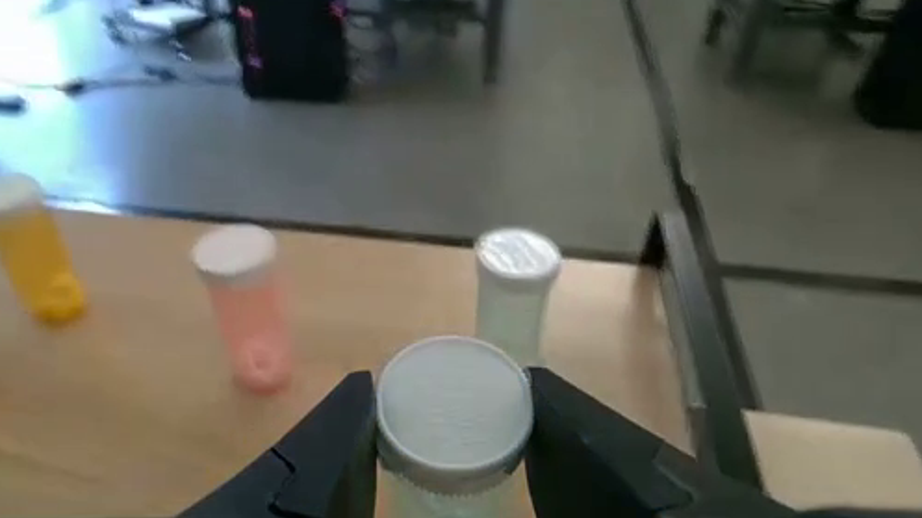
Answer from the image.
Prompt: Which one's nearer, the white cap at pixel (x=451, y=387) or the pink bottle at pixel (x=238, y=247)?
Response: the white cap

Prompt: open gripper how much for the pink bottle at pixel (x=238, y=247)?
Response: 2.2 centimetres

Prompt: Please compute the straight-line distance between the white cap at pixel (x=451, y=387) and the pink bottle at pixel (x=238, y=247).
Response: 11.1 centimetres

